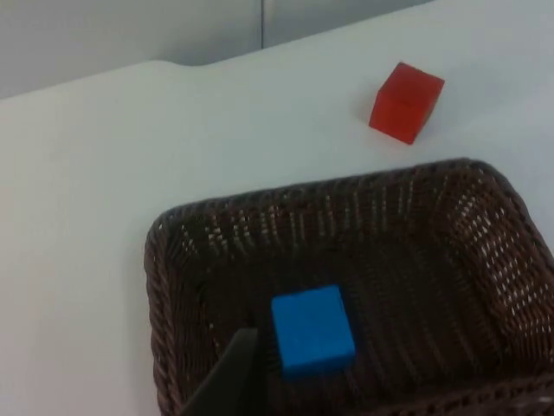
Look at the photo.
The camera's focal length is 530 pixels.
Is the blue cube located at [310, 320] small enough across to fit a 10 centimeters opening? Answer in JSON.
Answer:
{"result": true}
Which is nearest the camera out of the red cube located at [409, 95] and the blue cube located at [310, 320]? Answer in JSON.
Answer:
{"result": "blue cube"}
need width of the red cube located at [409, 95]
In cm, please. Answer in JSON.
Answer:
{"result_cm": 5.3}
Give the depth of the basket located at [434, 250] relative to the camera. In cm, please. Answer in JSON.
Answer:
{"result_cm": 45.8}
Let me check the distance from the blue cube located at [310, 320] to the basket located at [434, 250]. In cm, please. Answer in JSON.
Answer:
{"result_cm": 15.2}
